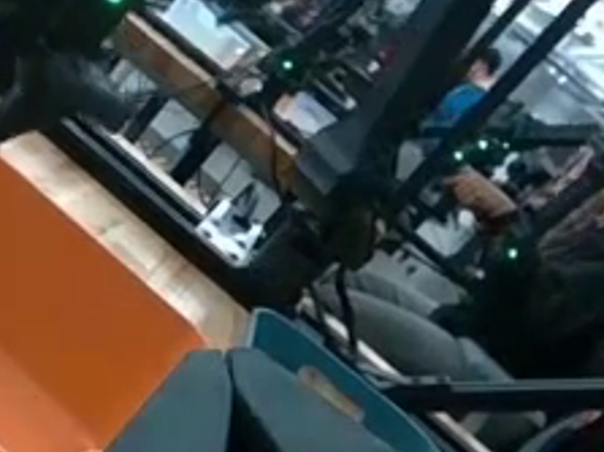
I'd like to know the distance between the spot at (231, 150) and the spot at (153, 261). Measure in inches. 51.6
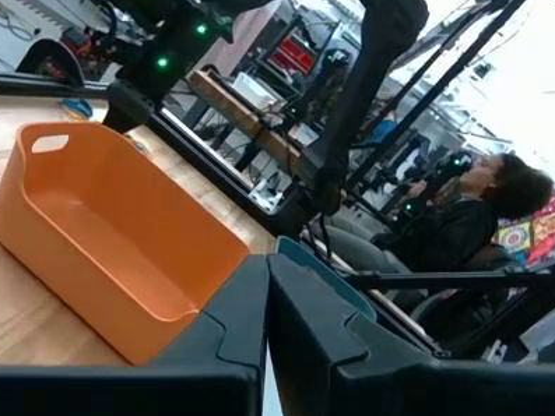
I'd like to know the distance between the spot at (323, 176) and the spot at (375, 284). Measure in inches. 8.3
